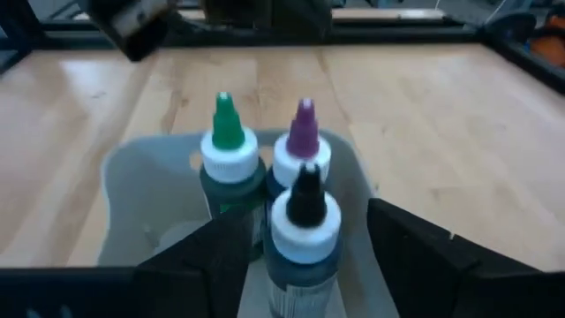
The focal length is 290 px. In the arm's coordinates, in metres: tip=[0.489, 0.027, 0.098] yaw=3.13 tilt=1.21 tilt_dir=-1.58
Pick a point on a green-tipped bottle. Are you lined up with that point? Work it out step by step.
Green-tipped bottle: at (232, 171)
Going straight down, the gripper lands at: (311, 208)
Error right in the image ~ -0.034 m
Error up in the image ~ 0.026 m
Image right, in the arm's axes = (cos(yaw), sin(yaw)) = (cos(3.13), sin(3.13)) = (-1.000, 0.012)
Image up, in the arm's axes = (-sin(yaw), cos(yaw)) = (-0.012, -1.000)
Move = error right * image right + error up * image up = -0.034 * (-1.000, 0.012) + 0.026 * (-0.012, -1.000) = (0.034, -0.026) m
Goal = tip + move = (0.489, 0.027) + (0.034, -0.026) = (0.523, 0.001) m
Distance to move = sqrt(0.034**2 + (-0.026)**2) = 0.043 m
Lined up (within 0.02 m)? 0.043 >= 0.02, so no
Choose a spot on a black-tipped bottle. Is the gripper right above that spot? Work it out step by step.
Black-tipped bottle: at (301, 239)
Going straight down, the gripper lands at: (311, 208)
Error right in the image ~ -0.004 m
Error up in the image ~ -0.012 m
Image right, in the arm's axes = (cos(yaw), sin(yaw)) = (cos(3.13), sin(3.13)) = (-1.000, 0.012)
Image up, in the arm's axes = (-sin(yaw), cos(yaw)) = (-0.012, -1.000)
Move = error right * image right + error up * image up = -0.004 * (-1.000, 0.012) + (-0.012) * (-0.012, -1.000) = (0.004, 0.012) m
Goal = tip + move = (0.489, 0.027) + (0.004, 0.012) = (0.493, 0.039) m
Distance to move = sqrt(0.004**2 + 0.012**2) = 0.013 m
Lined up (within 0.02 m)? 0.013 < 0.02, so yes
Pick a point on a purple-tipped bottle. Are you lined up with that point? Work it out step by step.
Purple-tipped bottle: at (303, 148)
Going straight down, the gripper lands at: (311, 208)
Error right in the image ~ -0.002 m
Error up in the image ~ 0.028 m
Image right, in the arm's axes = (cos(yaw), sin(yaw)) = (cos(3.13), sin(3.13)) = (-1.000, 0.012)
Image up, in the arm's axes = (-sin(yaw), cos(yaw)) = (-0.012, -1.000)
Move = error right * image right + error up * image up = -0.002 * (-1.000, 0.012) + 0.028 * (-0.012, -1.000) = (0.002, -0.028) m
Goal = tip + move = (0.489, 0.027) + (0.002, -0.028) = (0.491, -0.001) m
Distance to move = sqrt(0.002**2 + (-0.028)**2) = 0.028 m
Lined up (within 0.02 m)? 0.028 >= 0.02, so no
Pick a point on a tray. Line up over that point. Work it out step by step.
Tray: at (157, 208)
Going straight down, the gripper lands at: (311, 208)
Error right in the image ~ -0.096 m
Error up in the image ~ 0.052 m
Image right, in the arm's axes = (cos(yaw), sin(yaw)) = (cos(3.13), sin(3.13)) = (-1.000, 0.012)
Image up, in the arm's axes = (-sin(yaw), cos(yaw)) = (-0.012, -1.000)
Move = error right * image right + error up * image up = -0.096 * (-1.000, 0.012) + 0.052 * (-0.012, -1.000) = (0.095, -0.053) m
Goal = tip + move = (0.489, 0.027) + (0.095, -0.053) = (0.584, -0.026) m
Distance to move = sqrt(0.095**2 + (-0.053)**2) = 0.109 m
Lined up already (within 0.02 m)? 0.109 >= 0.02, so no
